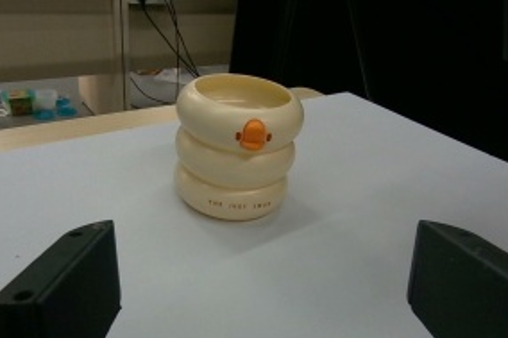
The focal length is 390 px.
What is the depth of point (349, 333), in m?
0.252
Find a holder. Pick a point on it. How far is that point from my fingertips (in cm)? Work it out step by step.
Where the fingertips would meet: at (269, 236), depth ≈ 11.2 cm
Holder: at (238, 149), depth ≈ 28.3 cm
Forward = object depth - fingertip depth = 28.3 - 11.2 = 17.1 cm
Right of the fingertips ≈ -0.6 cm
Down from the fingertips ≈ -5.4 cm
Total distance = sqrt(forward^2 + right^2 + down^2) = sqrt(17.1^2 + (-0.6)^2 + (-5.4)^2) = 17.9 cm
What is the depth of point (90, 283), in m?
0.080
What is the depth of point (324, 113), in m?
0.581
